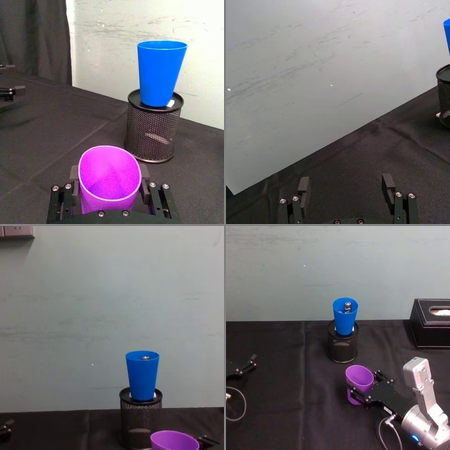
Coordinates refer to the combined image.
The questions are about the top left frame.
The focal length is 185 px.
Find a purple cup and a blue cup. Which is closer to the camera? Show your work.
Purple cup: pixel (109, 179), depth ≈ 17.3 cm
Blue cup: pixel (160, 72), depth ≈ 23.1 cm
Compare the depths: 17.3 < 23.1
Closer to the camera: purple cup
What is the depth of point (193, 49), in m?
0.627
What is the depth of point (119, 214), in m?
0.101
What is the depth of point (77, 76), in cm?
103.3
